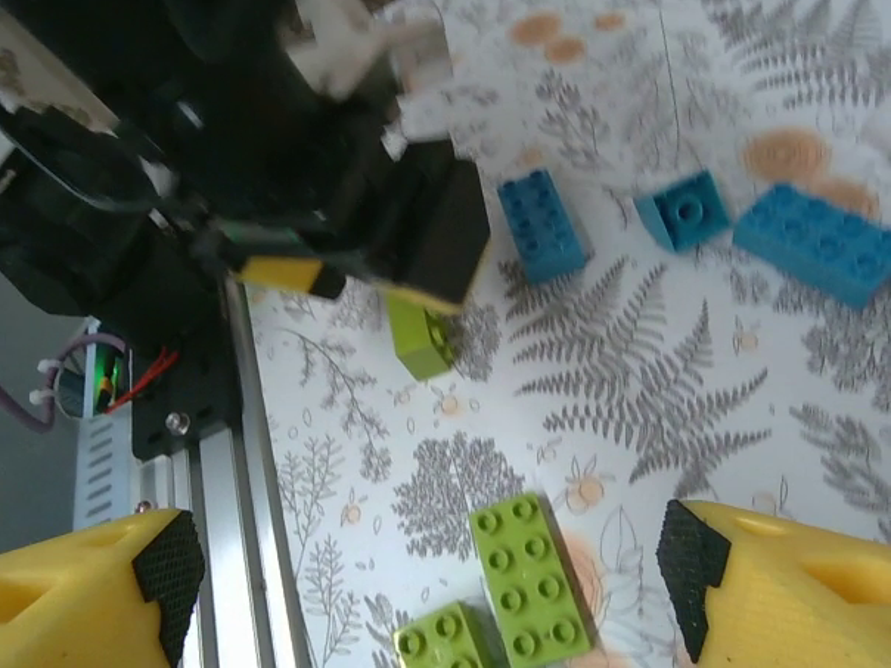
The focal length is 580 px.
Prompt: Which way in the image should the blue lego located at column 686, row 214 be dragged so it ends up nearer the blue brick located at column 820, row 244, left or right?
Response: Right

Prompt: When packing items in order from the camera's right side to its left side, would the gripper be packed before the blue brick located at column 820, row 244?
Response: No

Prompt: To put the blue lego located at column 686, row 214 at the image centre by sliding the object itself, should it move right or left?
Response: Left

